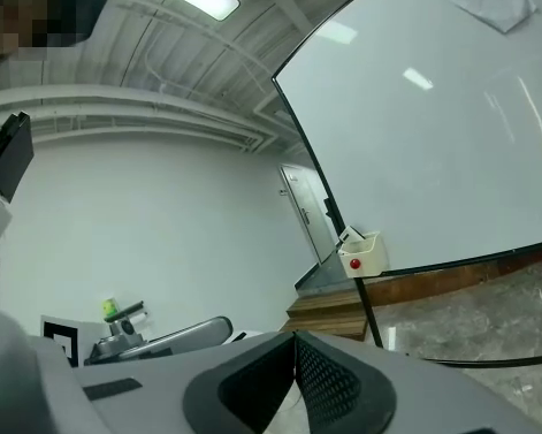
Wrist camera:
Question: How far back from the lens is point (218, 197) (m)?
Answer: 1.990

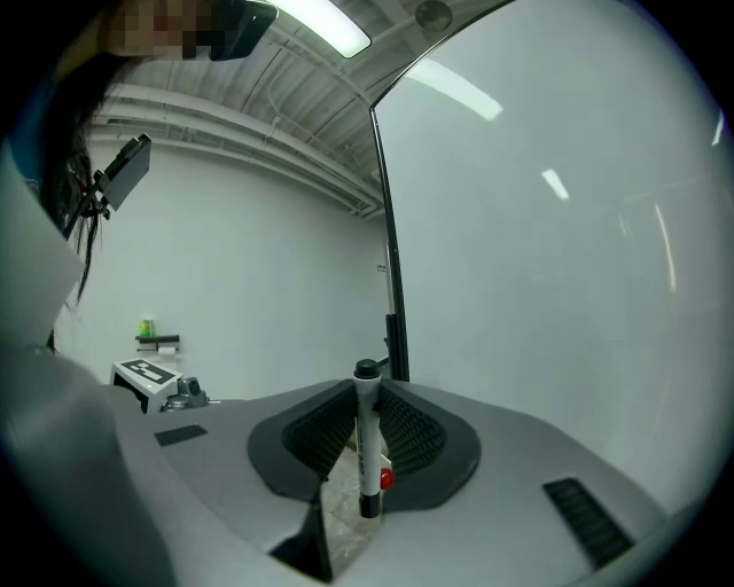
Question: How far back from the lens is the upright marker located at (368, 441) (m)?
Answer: 0.098

